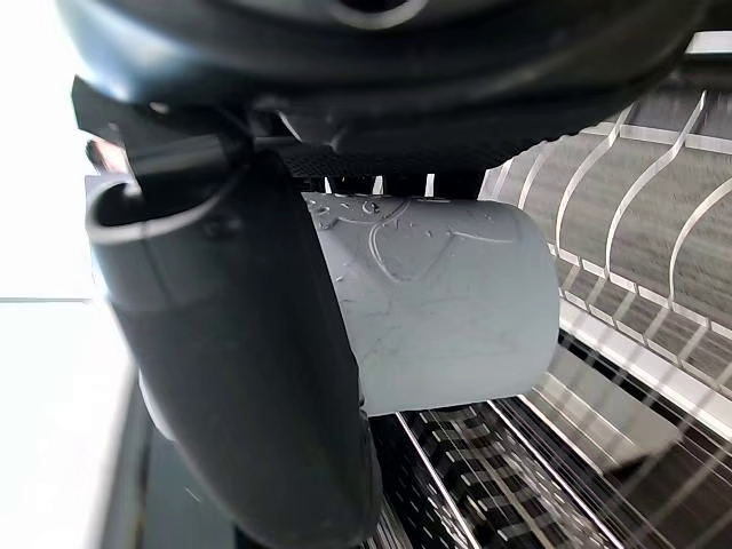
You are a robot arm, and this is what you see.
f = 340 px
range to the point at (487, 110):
4.8 cm
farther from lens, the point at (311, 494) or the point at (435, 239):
the point at (435, 239)
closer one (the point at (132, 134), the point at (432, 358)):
the point at (132, 134)
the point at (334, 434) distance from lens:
6.3 cm
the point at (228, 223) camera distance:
4.6 cm
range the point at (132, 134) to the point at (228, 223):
1.8 cm
